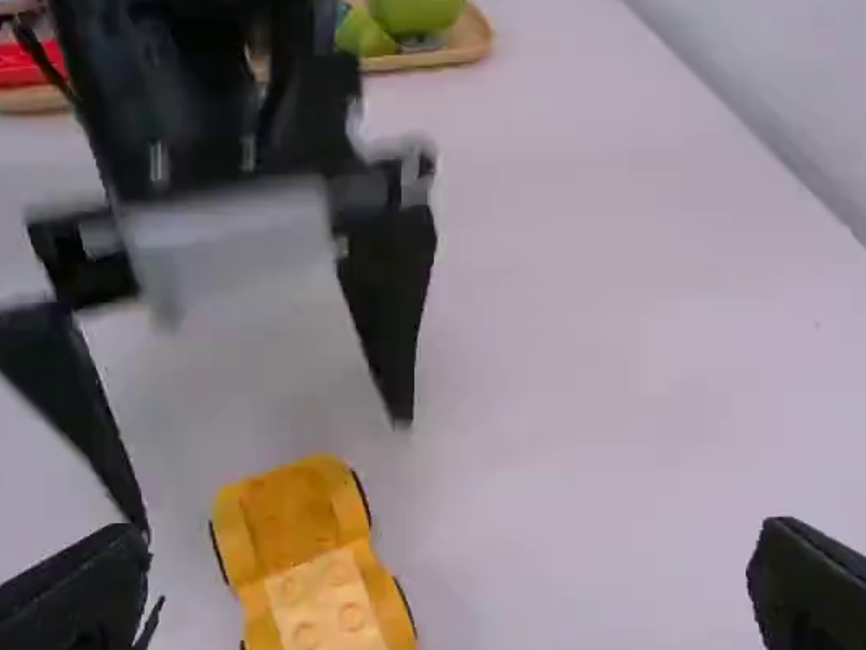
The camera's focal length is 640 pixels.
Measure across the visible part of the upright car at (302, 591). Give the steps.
True size ≈ 5.2 cm
Endpoints: (240, 610), (383, 567)
Size in pixels = sqrt((383 - 240)^2 + (610 - 567)^2) = 149 px
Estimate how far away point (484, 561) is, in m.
0.273
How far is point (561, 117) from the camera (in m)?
0.482
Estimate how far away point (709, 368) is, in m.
0.353
